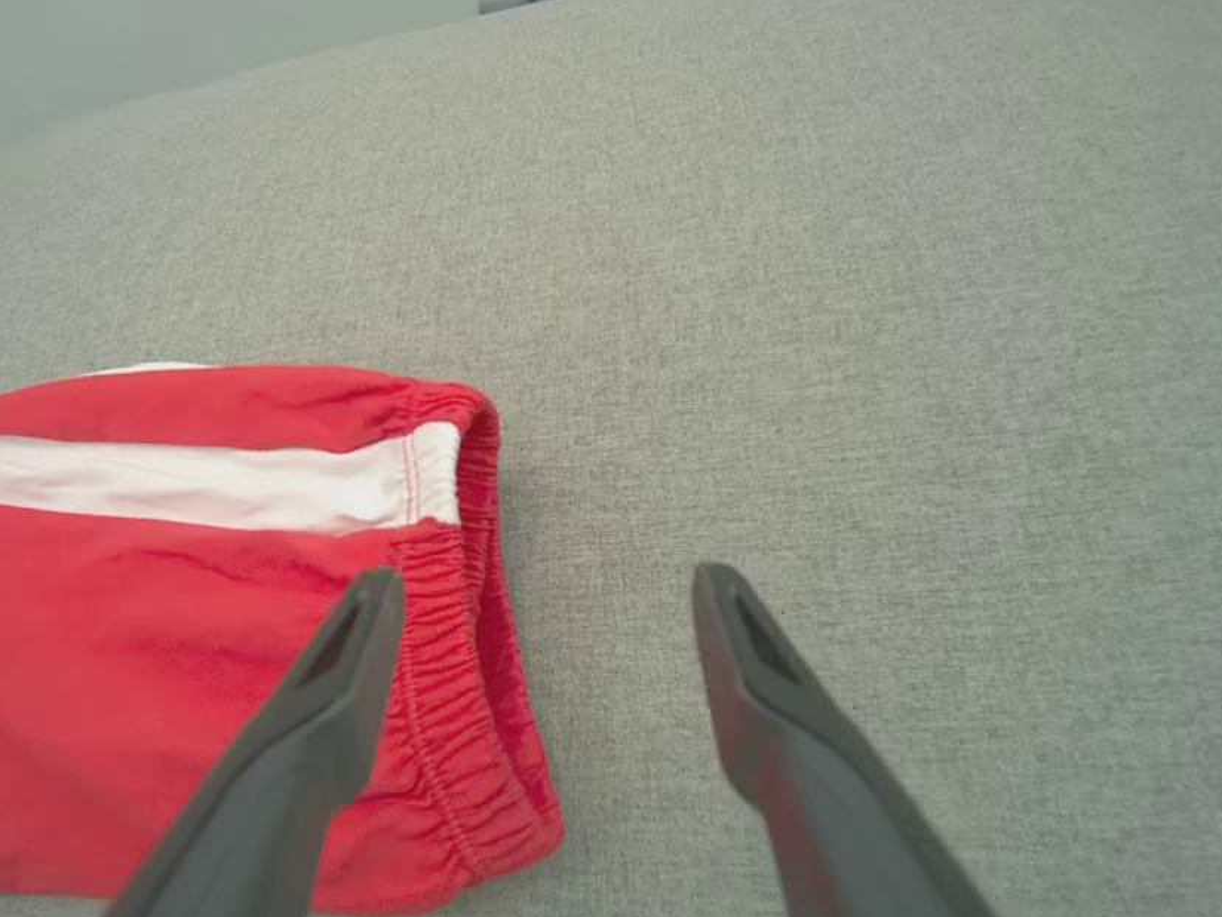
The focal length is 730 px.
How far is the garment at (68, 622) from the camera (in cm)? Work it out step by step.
True size ≈ 15.6 cm
Edge pixels: (64, 891), (73, 380)
Size in pixels = √((73 - 64)² + (891 - 380)²) = 511 px
Depth = focal length · true size / size in pixels = 730 · 15.6 / 511 = 22.3 cm
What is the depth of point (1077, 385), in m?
0.188
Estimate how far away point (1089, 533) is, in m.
0.171
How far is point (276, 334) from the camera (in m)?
0.261
